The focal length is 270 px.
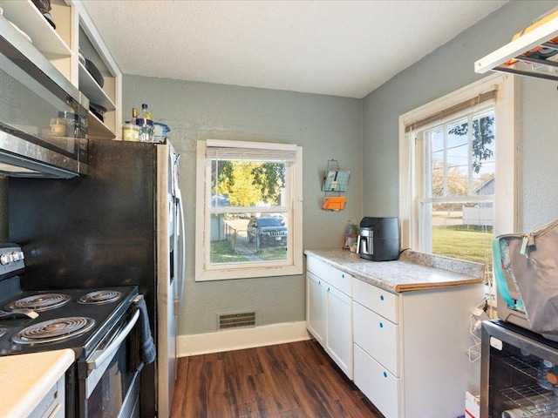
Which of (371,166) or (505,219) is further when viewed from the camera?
(371,166)

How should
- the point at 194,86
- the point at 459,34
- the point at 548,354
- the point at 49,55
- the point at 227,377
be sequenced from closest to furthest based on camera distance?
the point at 548,354 → the point at 49,55 → the point at 459,34 → the point at 227,377 → the point at 194,86

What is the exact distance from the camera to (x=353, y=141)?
117 inches

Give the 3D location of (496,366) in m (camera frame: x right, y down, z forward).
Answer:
(0.92, 0.66, 1.16)

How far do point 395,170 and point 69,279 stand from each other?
8.19 ft

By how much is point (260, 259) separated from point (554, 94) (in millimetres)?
2367

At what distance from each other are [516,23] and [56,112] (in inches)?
92.3

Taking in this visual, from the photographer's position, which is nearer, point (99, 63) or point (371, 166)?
point (99, 63)

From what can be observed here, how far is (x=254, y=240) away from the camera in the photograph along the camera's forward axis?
2.78 meters

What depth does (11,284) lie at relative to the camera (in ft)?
4.41

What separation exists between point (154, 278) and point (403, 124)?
2.23 meters

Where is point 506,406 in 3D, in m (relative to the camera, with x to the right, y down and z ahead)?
(0.94, 0.82, 1.14)

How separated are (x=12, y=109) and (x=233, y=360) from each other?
2295mm

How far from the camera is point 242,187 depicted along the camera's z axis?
2.72 m

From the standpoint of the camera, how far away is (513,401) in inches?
44.3

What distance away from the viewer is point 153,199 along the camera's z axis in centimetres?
157

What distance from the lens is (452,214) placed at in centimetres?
198

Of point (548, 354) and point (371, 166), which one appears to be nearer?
point (548, 354)

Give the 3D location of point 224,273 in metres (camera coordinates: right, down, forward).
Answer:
(-0.52, 0.61, 2.60)

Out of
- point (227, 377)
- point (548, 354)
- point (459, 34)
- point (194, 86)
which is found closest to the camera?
point (548, 354)

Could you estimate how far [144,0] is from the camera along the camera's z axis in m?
1.56

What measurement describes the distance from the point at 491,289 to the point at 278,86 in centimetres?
234

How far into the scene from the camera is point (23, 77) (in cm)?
96
